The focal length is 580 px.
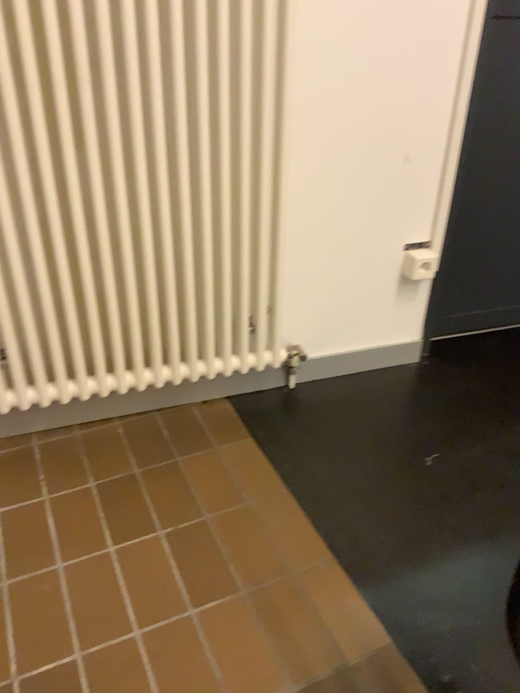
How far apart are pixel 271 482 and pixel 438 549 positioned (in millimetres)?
402

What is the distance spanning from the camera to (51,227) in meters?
1.27

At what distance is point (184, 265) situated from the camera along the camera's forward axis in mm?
1405

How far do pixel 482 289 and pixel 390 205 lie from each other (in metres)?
0.60

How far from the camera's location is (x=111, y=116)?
1.16 metres

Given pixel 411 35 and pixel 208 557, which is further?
pixel 411 35

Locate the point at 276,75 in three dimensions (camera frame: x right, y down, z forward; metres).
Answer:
(0.03, -0.57, 1.22)

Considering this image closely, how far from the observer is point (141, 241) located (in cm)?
132

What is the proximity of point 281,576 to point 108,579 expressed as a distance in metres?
0.34

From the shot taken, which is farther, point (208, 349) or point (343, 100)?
point (208, 349)

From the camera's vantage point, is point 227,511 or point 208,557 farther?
point 227,511

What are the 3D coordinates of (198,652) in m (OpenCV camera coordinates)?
(-0.11, 0.54, 1.00)

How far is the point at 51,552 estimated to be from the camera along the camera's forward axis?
3.91 feet

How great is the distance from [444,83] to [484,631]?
1.23 m

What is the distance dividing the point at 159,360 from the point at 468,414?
0.87 meters

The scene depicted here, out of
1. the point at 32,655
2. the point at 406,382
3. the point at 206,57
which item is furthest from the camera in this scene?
the point at 406,382

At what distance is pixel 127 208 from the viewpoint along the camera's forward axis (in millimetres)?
1268

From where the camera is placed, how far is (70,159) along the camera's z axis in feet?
3.89

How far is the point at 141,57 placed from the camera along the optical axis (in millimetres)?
1146

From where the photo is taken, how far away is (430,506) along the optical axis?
4.33 ft

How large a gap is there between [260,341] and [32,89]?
2.54 ft

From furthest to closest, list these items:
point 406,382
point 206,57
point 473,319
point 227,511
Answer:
point 473,319
point 406,382
point 227,511
point 206,57

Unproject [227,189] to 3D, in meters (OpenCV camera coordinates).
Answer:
(-0.08, -0.35, 1.32)
